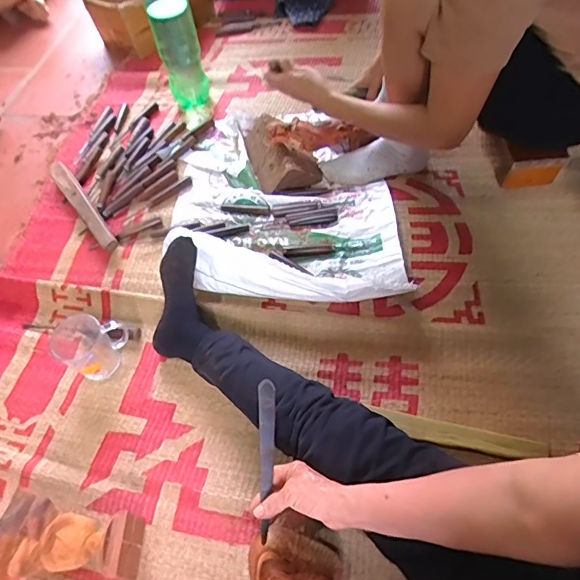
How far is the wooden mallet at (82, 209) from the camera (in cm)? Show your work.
Edge pixels: (53, 162), (115, 249)
Actual size ≈ 24.0 cm
Apparent size = sqrt((115 - 53)^2 + (249 - 162)^2) = 107 px
Focal length ≈ 470 px
Depth = focal length * actual size / apparent size = 470 * 24.0 / 107 = 105.4 cm
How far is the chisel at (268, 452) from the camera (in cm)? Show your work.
Edge pixels: (266, 379), (265, 543)
Actual size ≈ 21.1 cm
Apparent size = sqrt((266 - 265)^2 + (543 - 379)^2) = 164 px
Depth = focal length * actual size / apparent size = 470 * 21.1 / 164 = 60.5 cm
